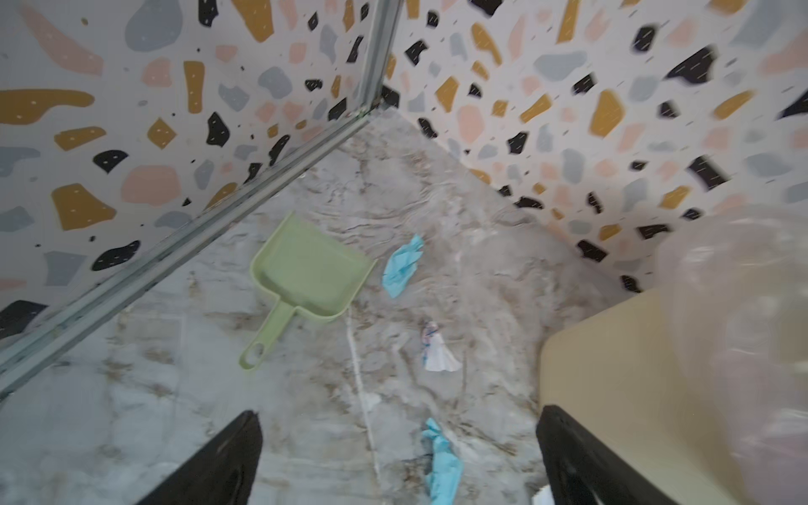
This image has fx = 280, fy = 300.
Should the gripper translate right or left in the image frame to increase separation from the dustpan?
right
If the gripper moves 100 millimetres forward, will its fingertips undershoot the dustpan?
yes
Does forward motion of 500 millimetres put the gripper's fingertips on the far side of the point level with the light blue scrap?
yes
